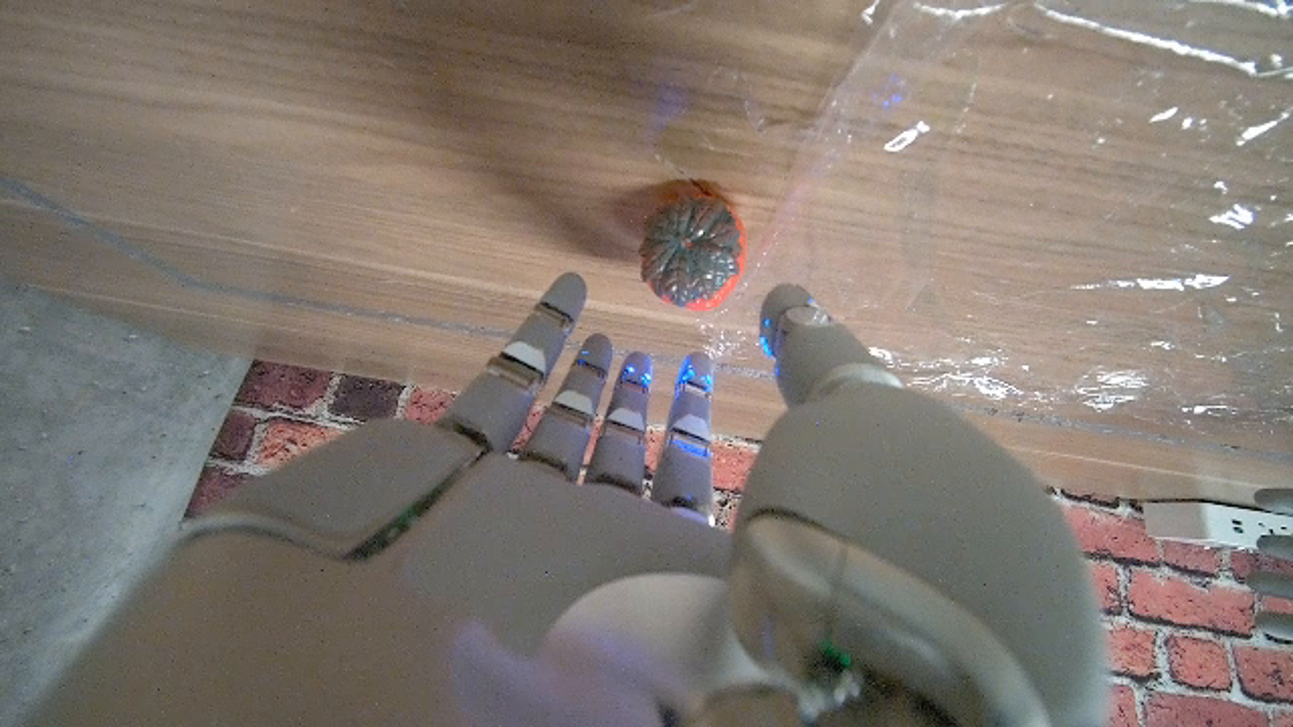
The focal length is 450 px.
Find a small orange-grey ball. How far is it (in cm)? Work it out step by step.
Location: (691, 243)
Opposite edges: (653, 290), (734, 209)
Size in pixels = sqrt((734 - 653)^2 + (290 - 209)^2) = 115 px
Actual size: about 4.1 cm
Distance from the camera = focal length * actual size / size in pixels = 450 * 4.1 / 115 = 16.0 cm
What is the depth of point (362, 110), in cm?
15.8
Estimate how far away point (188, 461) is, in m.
0.55
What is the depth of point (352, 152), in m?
0.18
